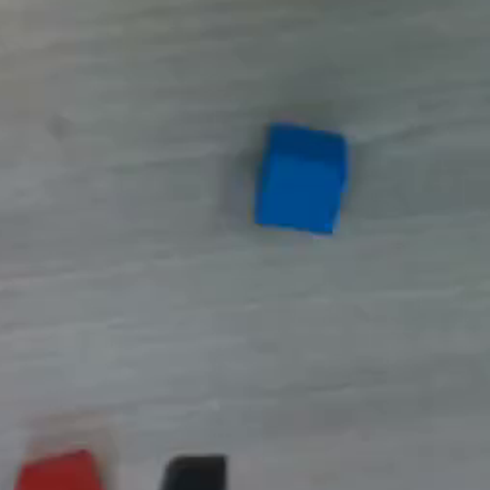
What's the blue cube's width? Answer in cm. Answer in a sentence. My estimate is 2.6 centimeters.
